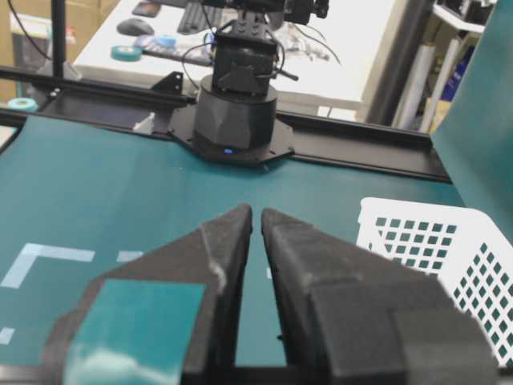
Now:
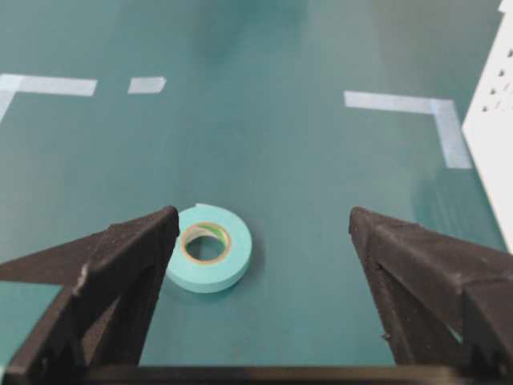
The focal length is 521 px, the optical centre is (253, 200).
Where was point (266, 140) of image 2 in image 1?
hidden
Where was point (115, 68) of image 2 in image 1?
[108, 243]
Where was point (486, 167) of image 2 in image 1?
hidden
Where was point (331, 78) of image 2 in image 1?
[258, 258]
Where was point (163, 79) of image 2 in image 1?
[141, 253]
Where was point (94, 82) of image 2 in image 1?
[93, 252]
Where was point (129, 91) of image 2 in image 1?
[117, 260]
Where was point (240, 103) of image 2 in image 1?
hidden
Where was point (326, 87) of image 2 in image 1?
[255, 264]
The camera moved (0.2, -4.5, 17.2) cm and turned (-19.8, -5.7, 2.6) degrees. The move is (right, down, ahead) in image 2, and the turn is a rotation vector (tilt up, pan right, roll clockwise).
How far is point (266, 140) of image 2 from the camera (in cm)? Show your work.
In image 1: hidden, so can't triangulate
Estimated depth ≈ 37.3 cm
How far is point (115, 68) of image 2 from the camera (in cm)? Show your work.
In image 1: (108, 243)
Lens distortion: small
Without the rotation = (108, 243) rotated by (19.8, 5.7, -2.6) degrees = (157, 66)
Parallax in x = 157 - 115 = 42 px
Pixels from centre = 157 - 253 = -96 px
Depth = (focal length × move right - pixels from centre × move ahead) / parallax = (521 × 0.2 - (-96) × 17.2) / 42 = (104.2 - (-1651.2)) / 42 = 1755.4 / 42 = 41.8 cm
